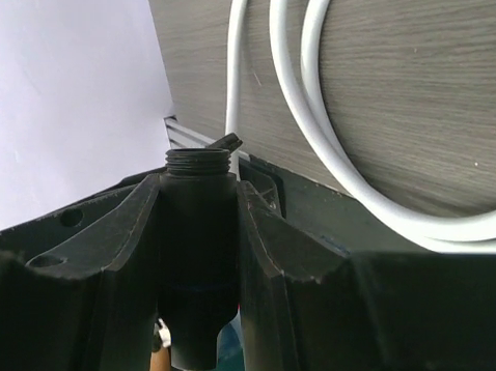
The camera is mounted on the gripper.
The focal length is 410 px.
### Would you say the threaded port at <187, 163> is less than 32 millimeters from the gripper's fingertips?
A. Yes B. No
A

